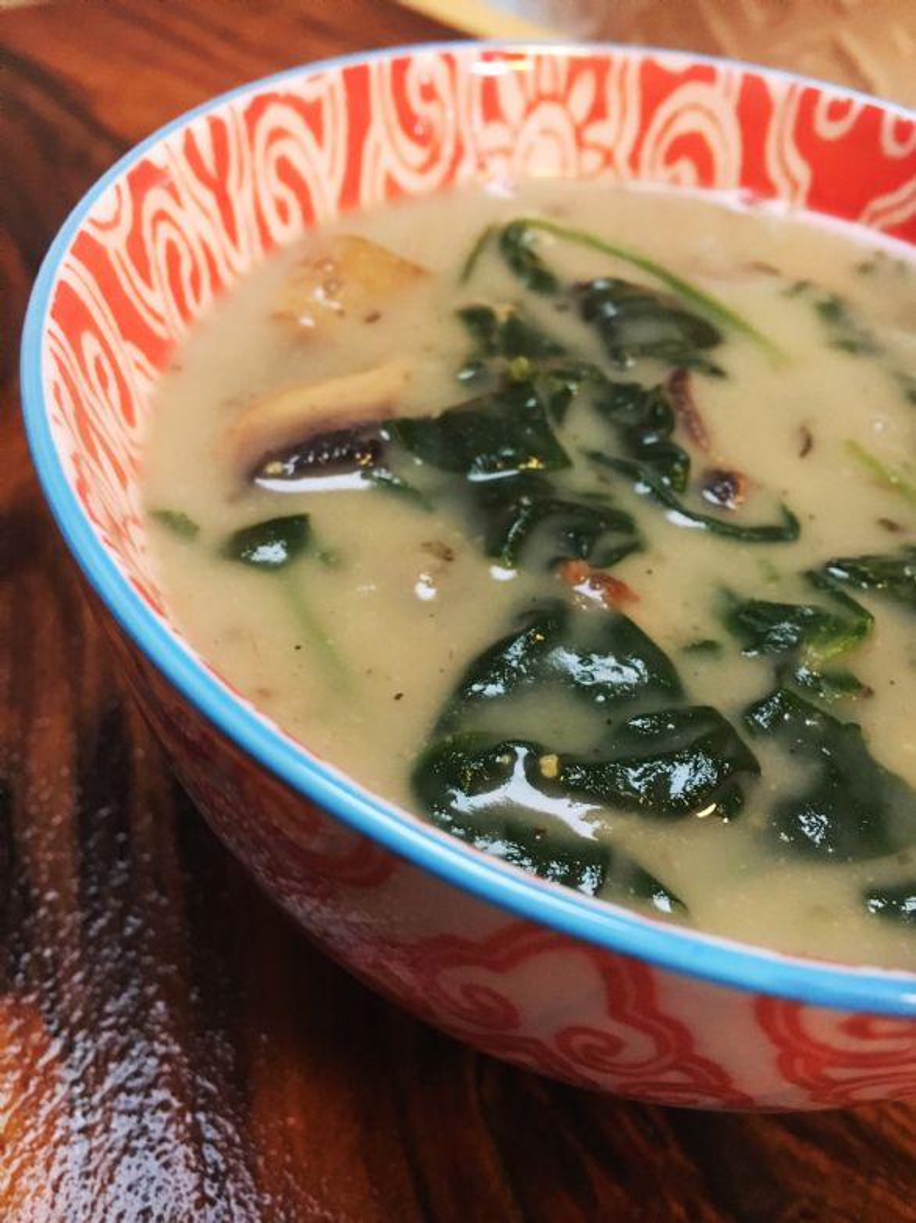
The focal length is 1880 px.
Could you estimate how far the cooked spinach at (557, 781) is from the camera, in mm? 230
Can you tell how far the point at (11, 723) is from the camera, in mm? 262
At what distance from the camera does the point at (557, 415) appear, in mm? 292
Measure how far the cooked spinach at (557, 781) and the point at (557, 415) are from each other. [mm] 80
